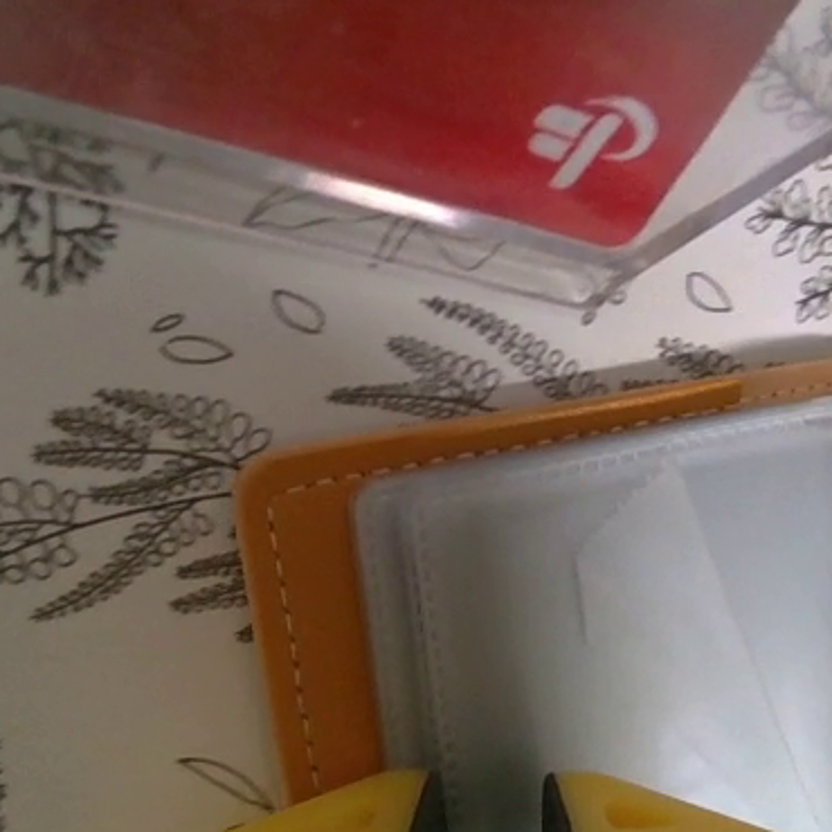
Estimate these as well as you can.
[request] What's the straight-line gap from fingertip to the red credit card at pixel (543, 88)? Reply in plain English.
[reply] The Euclidean distance from the gripper fingertips to the red credit card at pixel (543, 88) is 7.1 centimeters.
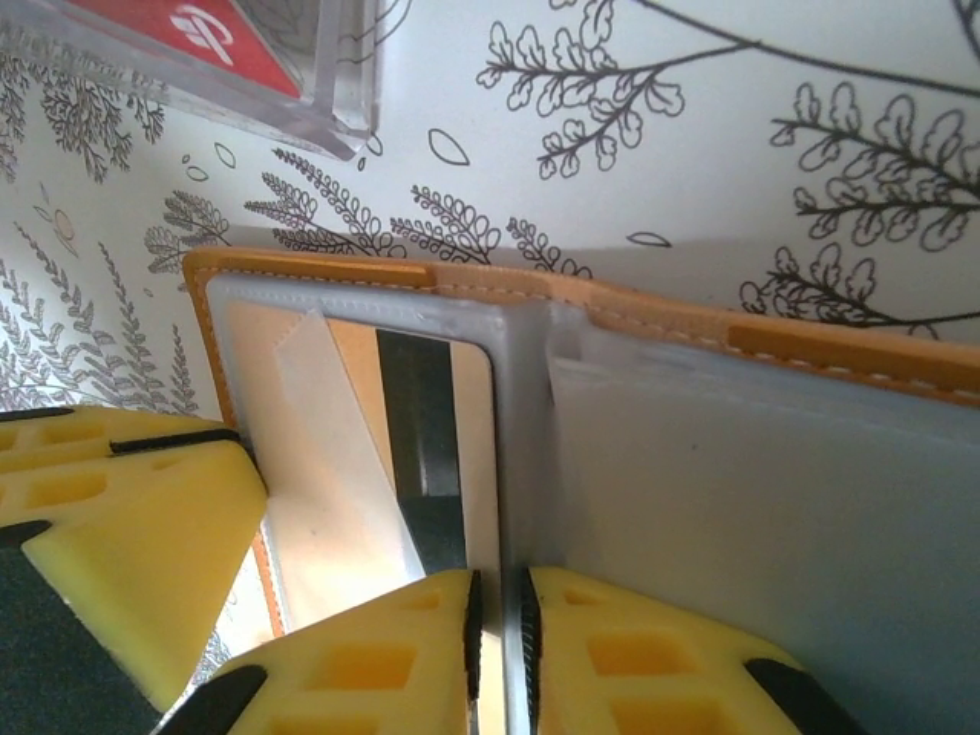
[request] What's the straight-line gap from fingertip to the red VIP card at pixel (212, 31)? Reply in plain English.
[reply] The Euclidean distance from the gripper fingertips to the red VIP card at pixel (212, 31) is 8.6 centimeters.
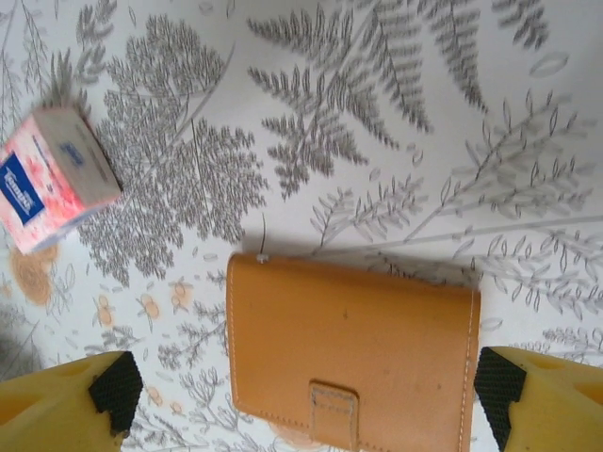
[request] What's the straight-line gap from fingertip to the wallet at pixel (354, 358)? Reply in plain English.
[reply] The Euclidean distance from the gripper fingertips to the wallet at pixel (354, 358) is 5.7 centimeters.
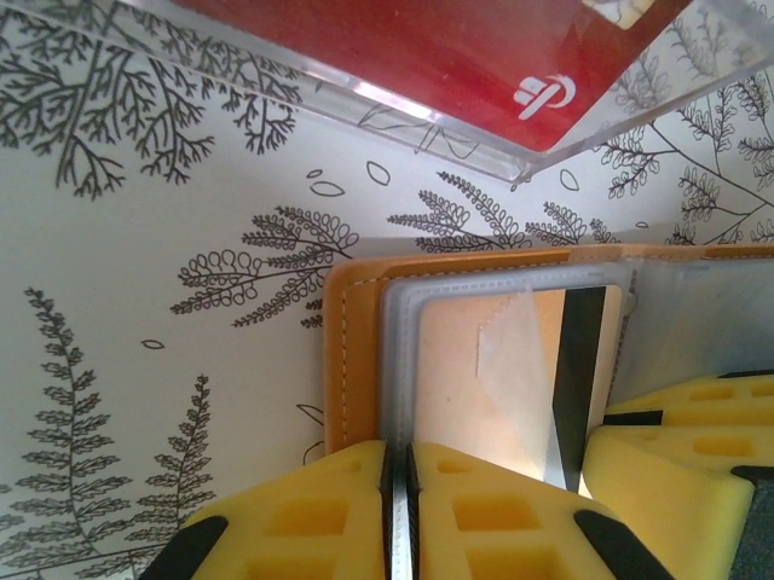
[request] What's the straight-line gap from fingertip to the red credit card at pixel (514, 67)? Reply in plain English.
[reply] The Euclidean distance from the gripper fingertips to the red credit card at pixel (514, 67) is 7.5 centimeters.
